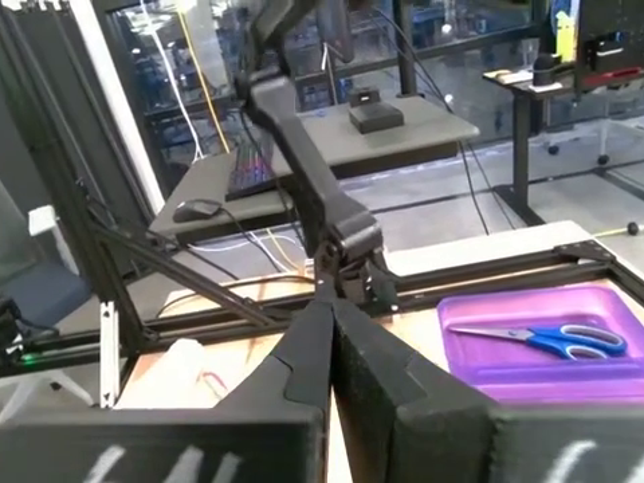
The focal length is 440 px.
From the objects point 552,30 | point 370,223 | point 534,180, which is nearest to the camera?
point 370,223

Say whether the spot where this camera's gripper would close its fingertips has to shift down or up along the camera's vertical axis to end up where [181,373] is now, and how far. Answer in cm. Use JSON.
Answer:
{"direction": "down", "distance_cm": 16.5}

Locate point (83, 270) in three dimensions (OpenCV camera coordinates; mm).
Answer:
(-348, 42, 609)

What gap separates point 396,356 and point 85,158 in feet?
10.832

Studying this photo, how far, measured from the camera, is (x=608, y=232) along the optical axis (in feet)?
7.584

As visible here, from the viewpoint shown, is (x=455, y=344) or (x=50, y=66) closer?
(x=455, y=344)

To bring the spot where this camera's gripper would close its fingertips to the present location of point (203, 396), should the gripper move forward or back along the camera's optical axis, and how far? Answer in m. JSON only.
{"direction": "forward", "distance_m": 0.471}

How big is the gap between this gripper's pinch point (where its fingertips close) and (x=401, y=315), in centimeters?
57.0

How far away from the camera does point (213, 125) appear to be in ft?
11.534

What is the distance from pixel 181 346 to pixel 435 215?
2.412 metres

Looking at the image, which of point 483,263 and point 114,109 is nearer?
point 483,263

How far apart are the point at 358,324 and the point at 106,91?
3544 millimetres

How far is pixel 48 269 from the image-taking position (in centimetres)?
183.4

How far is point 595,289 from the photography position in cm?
60.9

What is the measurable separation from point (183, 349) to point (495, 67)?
3490mm

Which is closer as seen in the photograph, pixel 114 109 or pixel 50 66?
pixel 50 66

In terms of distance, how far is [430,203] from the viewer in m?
3.018

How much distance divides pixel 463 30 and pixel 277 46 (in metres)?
3.229

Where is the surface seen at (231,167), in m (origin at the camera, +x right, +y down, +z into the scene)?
(-0.274, -0.224, 1.291)

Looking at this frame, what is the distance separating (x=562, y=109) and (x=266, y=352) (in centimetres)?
360.1

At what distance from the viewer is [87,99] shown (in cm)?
290.3

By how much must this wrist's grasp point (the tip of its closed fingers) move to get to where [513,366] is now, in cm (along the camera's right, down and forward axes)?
(21.5, 12.6, 40.3)

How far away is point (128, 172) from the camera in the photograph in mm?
3171

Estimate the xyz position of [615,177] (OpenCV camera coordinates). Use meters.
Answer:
(1.854, -0.405, 2.870)

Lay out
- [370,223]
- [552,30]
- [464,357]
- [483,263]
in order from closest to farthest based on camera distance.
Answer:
[464,357] → [370,223] → [483,263] → [552,30]

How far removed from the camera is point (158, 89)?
11.115ft

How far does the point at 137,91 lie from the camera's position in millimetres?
3362
